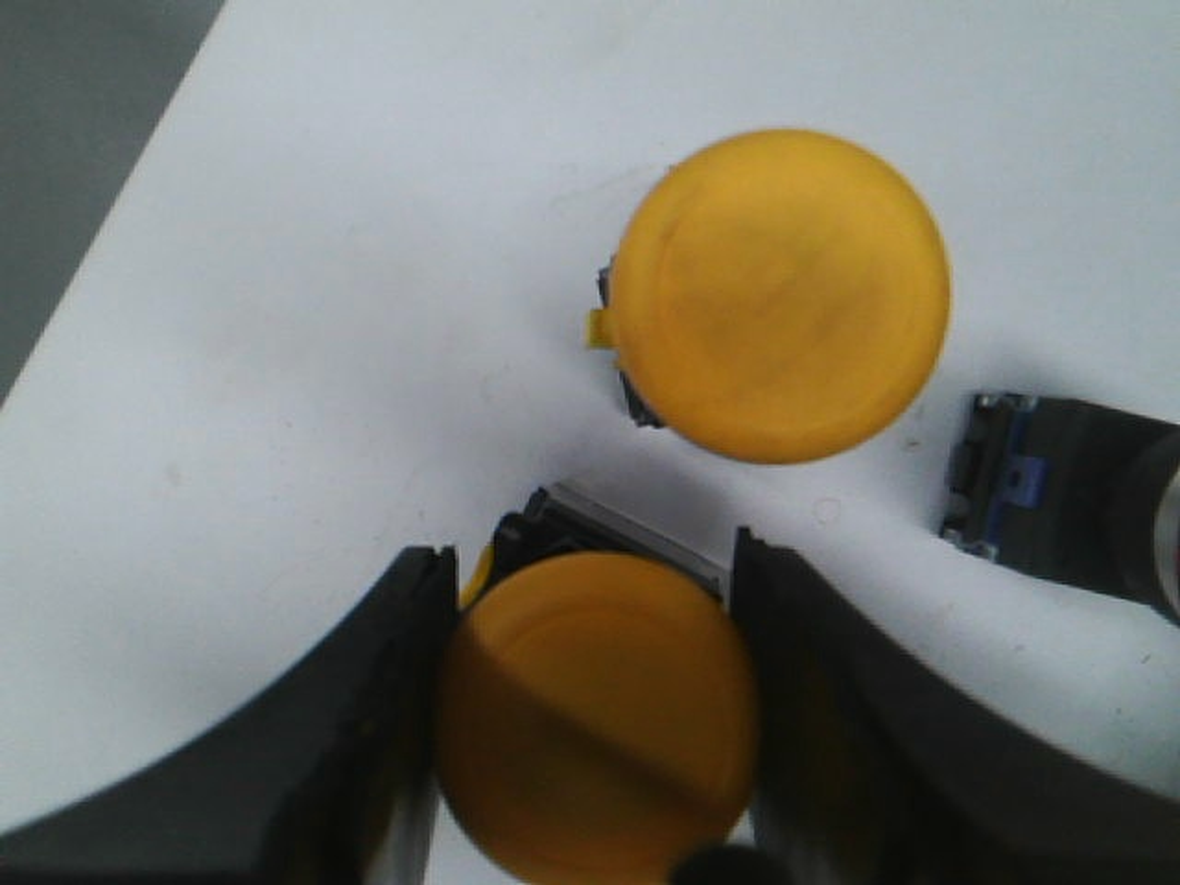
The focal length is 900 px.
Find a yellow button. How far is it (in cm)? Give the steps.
Location: (780, 275)
Edge pixels: (626, 234), (936, 358)
Size in pixels = √((936 - 626)² + (358 - 234)²) = 334 px
Actual size ≈ 3.8 cm
Distance = focal length · actual size / size in pixels = 900 · 3.8 / 334 = 10.2 cm
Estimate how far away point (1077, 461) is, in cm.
14.1
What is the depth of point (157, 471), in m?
0.18
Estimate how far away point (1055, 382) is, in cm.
17.7
